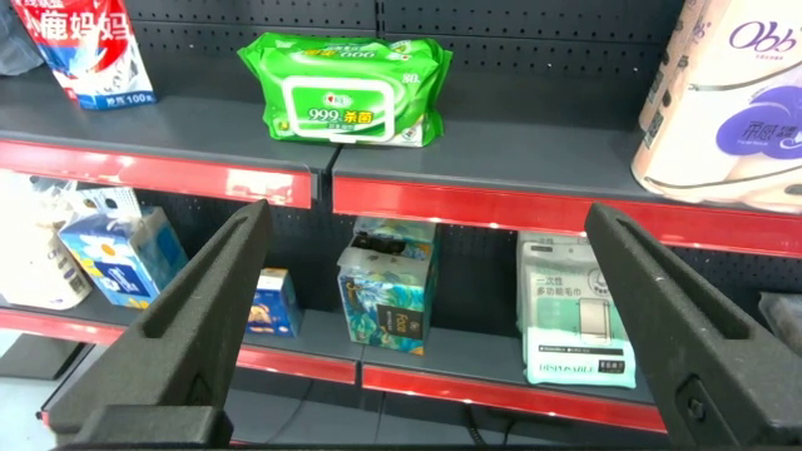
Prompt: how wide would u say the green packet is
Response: 111 mm

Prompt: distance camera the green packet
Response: 413 mm

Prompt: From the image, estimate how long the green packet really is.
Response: 185 mm

